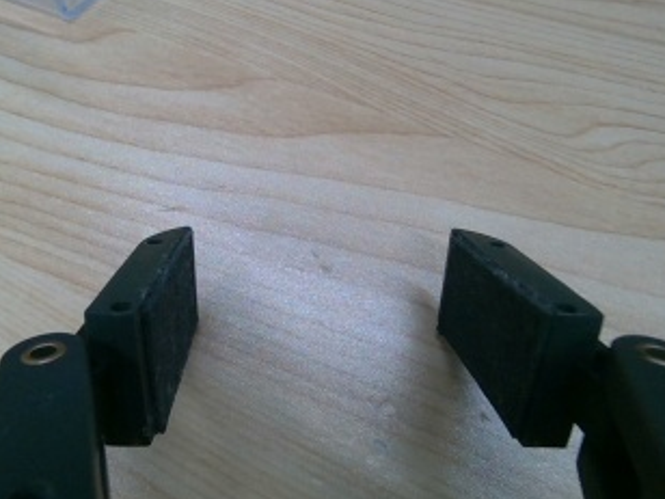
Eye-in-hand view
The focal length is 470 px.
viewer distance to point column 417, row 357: 107 mm
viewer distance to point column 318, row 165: 131 mm
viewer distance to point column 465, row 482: 96 mm
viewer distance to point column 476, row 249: 89 mm
